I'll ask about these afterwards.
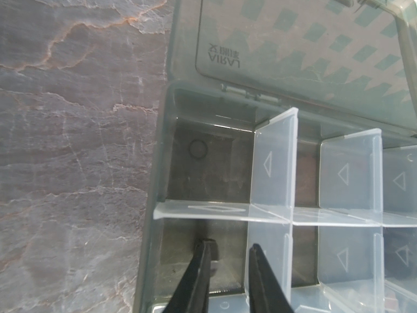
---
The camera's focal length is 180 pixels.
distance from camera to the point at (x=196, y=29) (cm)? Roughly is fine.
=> 14 cm
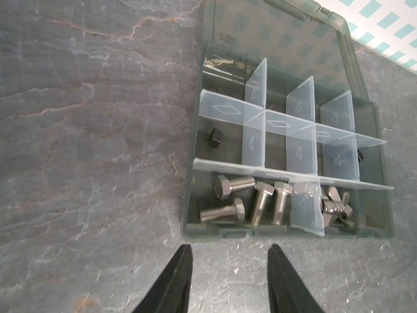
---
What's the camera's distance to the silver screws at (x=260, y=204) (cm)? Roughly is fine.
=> 22 cm
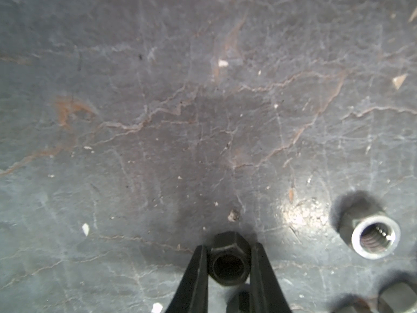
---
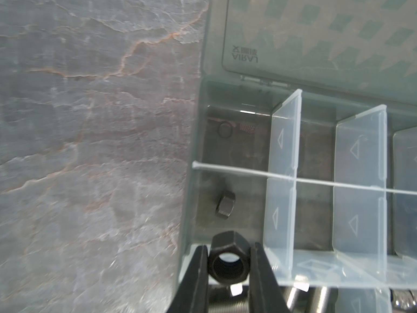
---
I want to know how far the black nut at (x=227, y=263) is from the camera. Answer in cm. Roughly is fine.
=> 9 cm
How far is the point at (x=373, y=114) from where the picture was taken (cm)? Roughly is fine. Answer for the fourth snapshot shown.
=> 13 cm
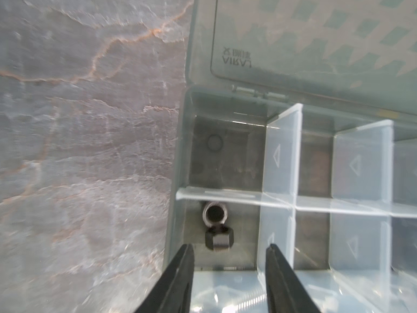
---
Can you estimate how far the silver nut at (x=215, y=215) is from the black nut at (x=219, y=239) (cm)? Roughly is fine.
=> 2 cm
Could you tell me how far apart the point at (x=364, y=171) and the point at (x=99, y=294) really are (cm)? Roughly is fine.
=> 23 cm
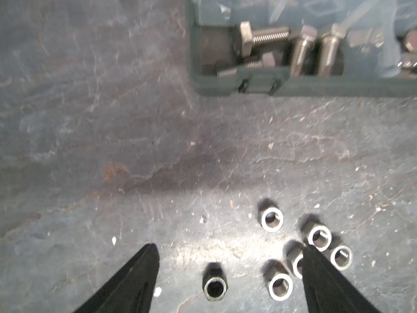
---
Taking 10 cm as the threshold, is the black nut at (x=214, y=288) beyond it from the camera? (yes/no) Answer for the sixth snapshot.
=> Yes
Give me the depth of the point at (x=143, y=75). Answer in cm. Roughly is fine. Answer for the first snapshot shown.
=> 15 cm
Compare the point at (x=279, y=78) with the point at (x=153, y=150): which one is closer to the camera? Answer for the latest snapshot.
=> The point at (x=279, y=78)
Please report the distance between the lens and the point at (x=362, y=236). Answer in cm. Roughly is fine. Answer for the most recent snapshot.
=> 18 cm
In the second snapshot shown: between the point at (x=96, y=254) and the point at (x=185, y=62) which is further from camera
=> The point at (x=185, y=62)
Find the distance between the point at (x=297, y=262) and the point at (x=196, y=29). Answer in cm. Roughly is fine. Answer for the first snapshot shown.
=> 20 cm
